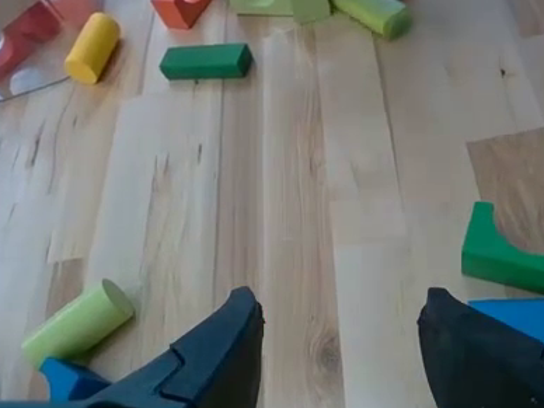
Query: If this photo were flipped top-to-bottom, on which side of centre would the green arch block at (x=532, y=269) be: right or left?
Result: Right
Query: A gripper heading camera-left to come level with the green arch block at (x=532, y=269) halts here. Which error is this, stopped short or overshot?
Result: Overshot
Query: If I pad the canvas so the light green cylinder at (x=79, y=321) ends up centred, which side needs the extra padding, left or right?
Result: Left
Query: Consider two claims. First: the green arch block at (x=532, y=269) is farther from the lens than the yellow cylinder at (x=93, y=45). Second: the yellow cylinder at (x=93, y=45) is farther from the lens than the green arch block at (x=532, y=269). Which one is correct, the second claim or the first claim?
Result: The second claim
